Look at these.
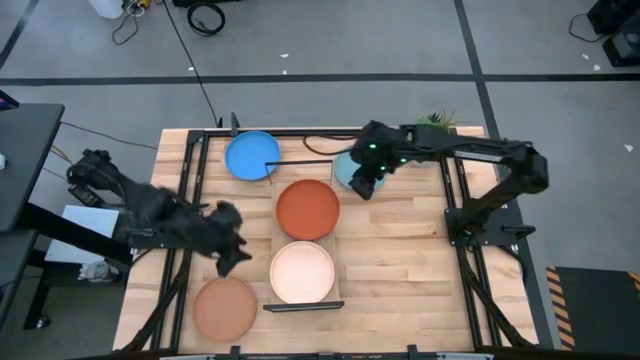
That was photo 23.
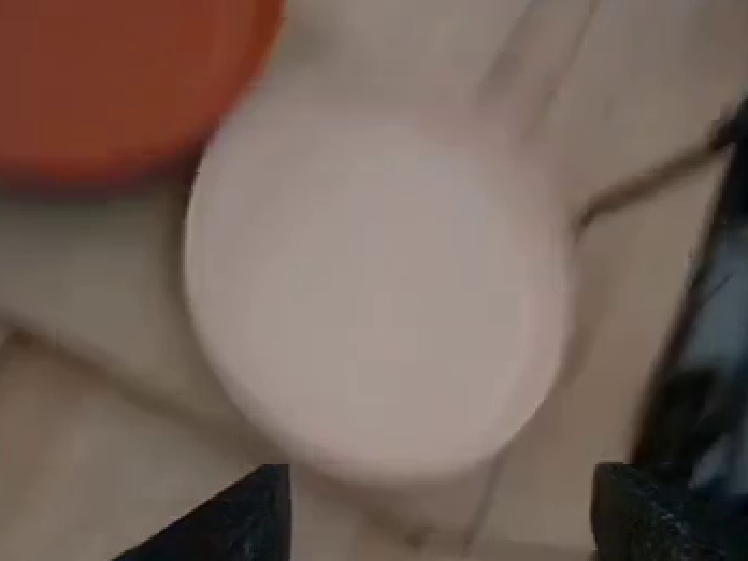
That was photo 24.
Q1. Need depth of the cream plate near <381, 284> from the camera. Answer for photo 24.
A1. 34.5 centimetres

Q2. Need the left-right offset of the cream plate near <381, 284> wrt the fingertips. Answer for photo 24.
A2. left: 1.4 centimetres

